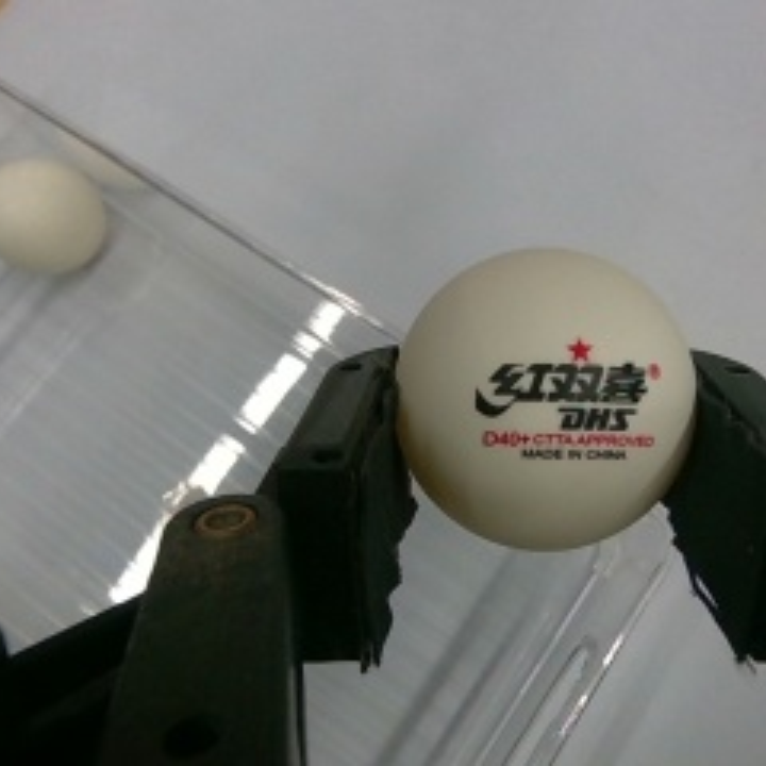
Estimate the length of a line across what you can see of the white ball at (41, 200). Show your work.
Actual size ≈ 3.6 cm
Edge pixels: (41, 161), (41, 269)
Apparent size = 269 - 161 = 108 px
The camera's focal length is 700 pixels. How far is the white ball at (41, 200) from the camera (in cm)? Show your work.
Depth = focal length × actual size / apparent size = 700 × 3.6 / 108 = 23.3 cm
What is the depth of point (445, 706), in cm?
23.1
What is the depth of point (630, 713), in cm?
23.1
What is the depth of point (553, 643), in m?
0.235
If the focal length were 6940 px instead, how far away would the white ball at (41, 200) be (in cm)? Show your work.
Depth = focal length × actual size / apparent size = 6940 × 3.6 / 108 = 231.3 cm
